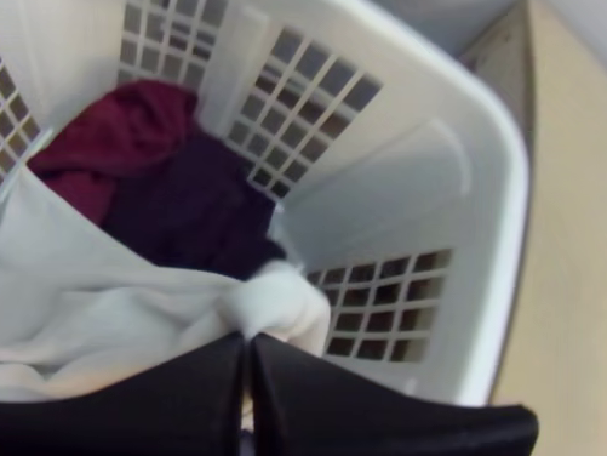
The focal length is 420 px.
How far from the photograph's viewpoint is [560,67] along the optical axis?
0.328 meters

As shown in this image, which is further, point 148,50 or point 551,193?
point 148,50

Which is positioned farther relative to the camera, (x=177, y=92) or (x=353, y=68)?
(x=177, y=92)

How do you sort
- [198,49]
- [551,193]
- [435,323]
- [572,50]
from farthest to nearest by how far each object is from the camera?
1. [572,50]
2. [198,49]
3. [551,193]
4. [435,323]

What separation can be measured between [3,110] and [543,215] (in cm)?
42.3

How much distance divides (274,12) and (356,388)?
0.250 metres

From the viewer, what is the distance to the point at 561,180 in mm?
270

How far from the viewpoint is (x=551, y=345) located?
225 millimetres

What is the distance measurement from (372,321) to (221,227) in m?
0.137

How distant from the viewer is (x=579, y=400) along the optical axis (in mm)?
227

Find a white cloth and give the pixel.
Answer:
(69, 286)

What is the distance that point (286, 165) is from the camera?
379 millimetres

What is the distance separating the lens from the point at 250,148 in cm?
38.0

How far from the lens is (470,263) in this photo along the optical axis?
236 mm

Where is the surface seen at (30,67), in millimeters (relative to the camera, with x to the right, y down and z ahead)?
(-226, -140, 281)

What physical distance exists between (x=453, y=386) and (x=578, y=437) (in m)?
0.137

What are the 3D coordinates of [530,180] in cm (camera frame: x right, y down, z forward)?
(15.7, -3.3, 25.7)

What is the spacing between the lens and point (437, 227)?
0.926 ft
